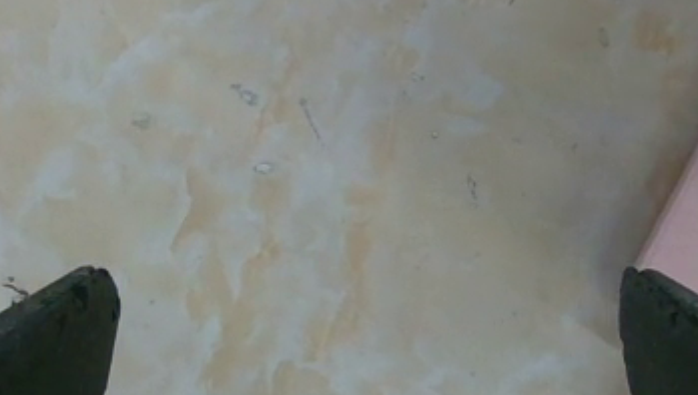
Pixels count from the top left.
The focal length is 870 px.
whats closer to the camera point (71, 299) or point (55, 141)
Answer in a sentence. Pretty sure it's point (71, 299).
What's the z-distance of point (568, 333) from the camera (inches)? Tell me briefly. About 10.3 inches from the camera.
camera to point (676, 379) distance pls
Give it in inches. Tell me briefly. 4.8 inches, roughly.
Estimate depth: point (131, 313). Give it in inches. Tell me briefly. Roughly 11.6 inches.
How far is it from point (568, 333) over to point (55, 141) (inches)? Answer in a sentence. That's roughly 7.3 inches.
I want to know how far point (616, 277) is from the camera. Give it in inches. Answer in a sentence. It's 10.2 inches away.
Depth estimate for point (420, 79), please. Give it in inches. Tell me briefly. Maybe 10.9 inches.
